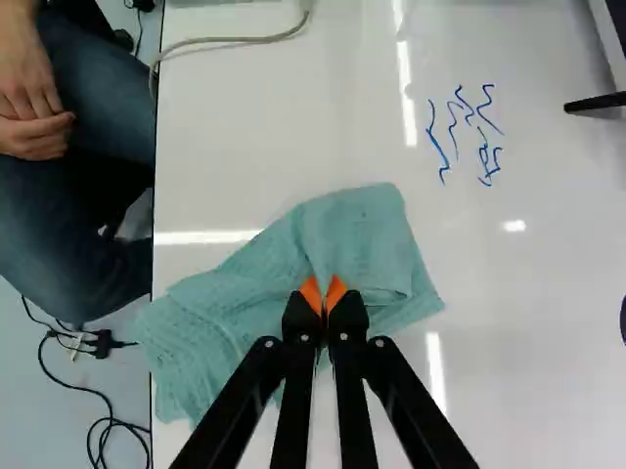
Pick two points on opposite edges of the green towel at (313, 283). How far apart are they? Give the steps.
Real span ≈ 24.5 cm
Edge pixels: (148, 361), (412, 237)
Span in the image = sqrt((412 - 148)^2 + (361 - 237)^2) = 292 px
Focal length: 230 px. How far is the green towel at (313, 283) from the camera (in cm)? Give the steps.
Distance = focal length * real span / span in the image = 230 * 24.5 / 292 = 19.3 cm
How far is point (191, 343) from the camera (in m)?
0.187
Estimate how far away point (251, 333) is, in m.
0.187
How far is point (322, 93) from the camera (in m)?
0.246
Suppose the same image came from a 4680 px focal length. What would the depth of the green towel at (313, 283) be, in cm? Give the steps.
Distance = focal length * real span / span in the image = 4680 * 24.5 / 292 = 392.7 cm
